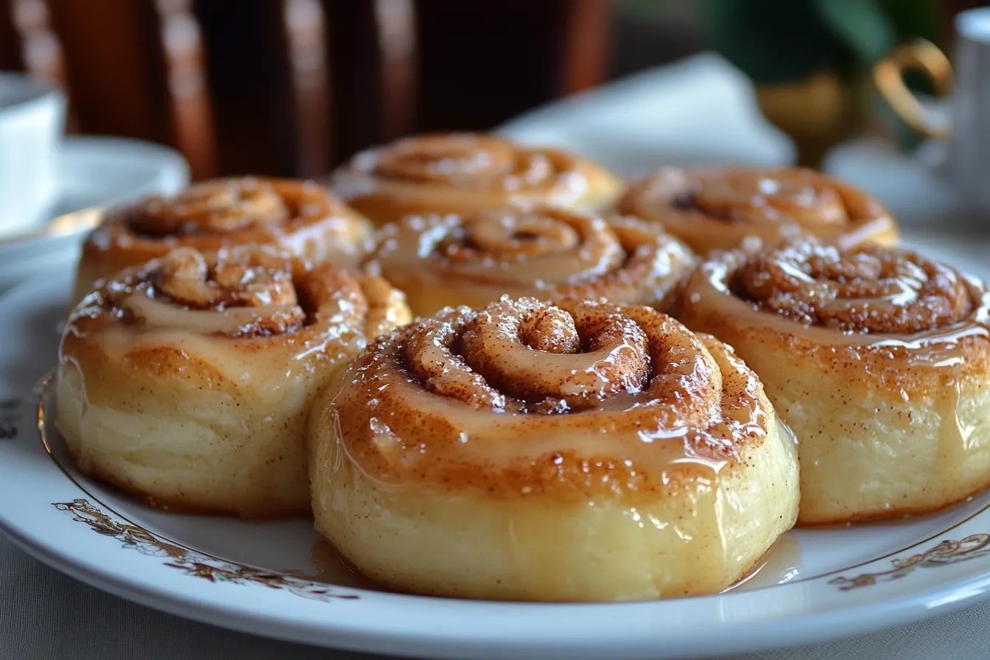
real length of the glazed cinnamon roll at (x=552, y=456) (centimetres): 8.3
